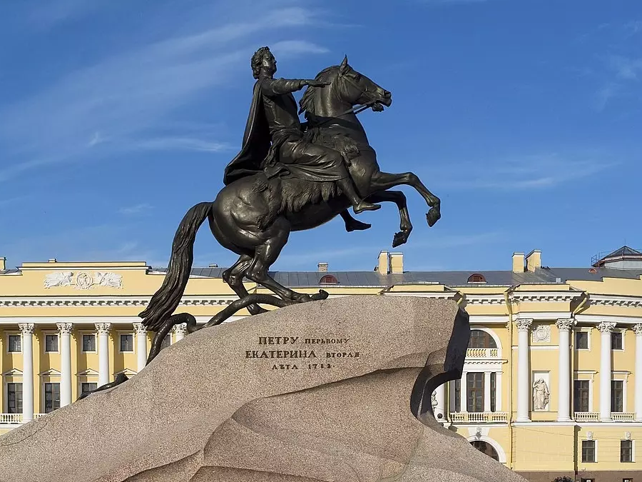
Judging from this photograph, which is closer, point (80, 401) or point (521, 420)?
point (80, 401)

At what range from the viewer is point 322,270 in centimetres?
6453

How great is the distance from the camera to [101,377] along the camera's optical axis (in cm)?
5878

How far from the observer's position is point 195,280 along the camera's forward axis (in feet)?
190

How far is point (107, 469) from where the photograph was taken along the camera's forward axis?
28.5 ft

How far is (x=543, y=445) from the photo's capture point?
2245 inches

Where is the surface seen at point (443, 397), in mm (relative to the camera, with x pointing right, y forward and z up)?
(6083, 57555, -7774)

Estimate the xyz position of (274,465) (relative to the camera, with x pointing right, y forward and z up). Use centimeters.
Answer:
(-35, 874, -171)

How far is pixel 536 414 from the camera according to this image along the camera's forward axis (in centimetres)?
5782

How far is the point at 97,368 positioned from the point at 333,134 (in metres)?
51.2

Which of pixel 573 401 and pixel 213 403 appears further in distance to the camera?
pixel 573 401

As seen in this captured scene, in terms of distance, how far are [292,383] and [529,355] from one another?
51.1 meters

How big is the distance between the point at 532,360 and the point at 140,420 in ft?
169

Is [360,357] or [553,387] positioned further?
[553,387]

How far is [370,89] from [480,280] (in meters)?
52.4

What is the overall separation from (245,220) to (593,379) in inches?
2063

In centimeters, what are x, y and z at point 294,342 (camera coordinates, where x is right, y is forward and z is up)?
(-22, 933, -82)

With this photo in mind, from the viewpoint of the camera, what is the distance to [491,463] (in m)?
9.42

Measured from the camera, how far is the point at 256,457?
28.7ft

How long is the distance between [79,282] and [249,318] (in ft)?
165

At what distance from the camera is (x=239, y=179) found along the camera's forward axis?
1070 cm
